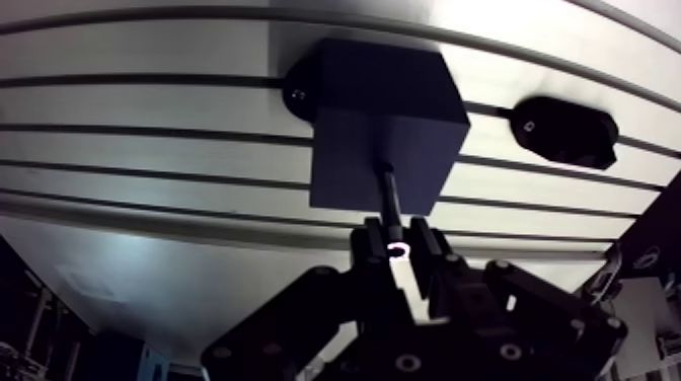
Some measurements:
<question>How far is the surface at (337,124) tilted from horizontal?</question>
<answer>~3 degrees</answer>
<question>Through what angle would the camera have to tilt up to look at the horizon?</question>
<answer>~42 degrees</answer>
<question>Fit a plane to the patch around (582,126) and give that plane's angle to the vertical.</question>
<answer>~23 degrees</answer>
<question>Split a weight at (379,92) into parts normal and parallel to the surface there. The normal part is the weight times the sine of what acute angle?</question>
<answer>~3 degrees</answer>
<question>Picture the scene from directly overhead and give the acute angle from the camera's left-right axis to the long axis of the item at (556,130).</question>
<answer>~6 degrees</answer>
